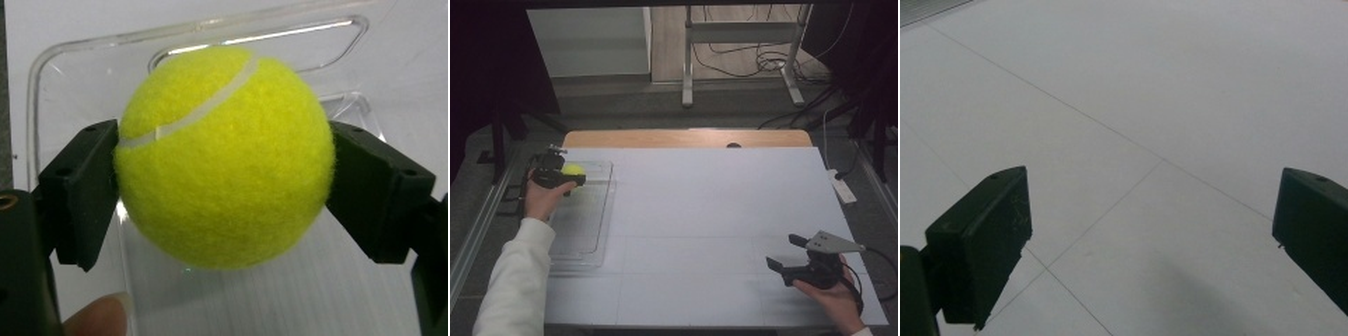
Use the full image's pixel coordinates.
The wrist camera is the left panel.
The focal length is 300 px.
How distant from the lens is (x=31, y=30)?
7.05 inches

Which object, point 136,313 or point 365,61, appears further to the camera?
point 365,61

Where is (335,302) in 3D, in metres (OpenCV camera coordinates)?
(0.053, 0.065, 0.149)

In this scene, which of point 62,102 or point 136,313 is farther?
point 136,313

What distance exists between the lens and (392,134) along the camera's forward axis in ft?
0.581

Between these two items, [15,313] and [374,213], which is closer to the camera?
[15,313]

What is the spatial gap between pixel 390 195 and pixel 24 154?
6.71 inches

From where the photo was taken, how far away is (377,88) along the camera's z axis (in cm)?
18.5

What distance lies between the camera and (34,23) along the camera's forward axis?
0.592 feet

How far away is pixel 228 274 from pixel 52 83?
4.44 inches

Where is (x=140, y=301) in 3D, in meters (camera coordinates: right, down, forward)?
(-0.039, 0.063, 0.140)

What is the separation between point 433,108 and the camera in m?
0.184

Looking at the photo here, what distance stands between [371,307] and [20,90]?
22.1 centimetres

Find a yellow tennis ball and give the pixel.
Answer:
(225,159)

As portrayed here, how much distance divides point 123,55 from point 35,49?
0.112 metres

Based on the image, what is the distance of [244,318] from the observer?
0.143 metres

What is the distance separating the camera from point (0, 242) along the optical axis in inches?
2.22

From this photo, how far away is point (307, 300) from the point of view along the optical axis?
0.148 m
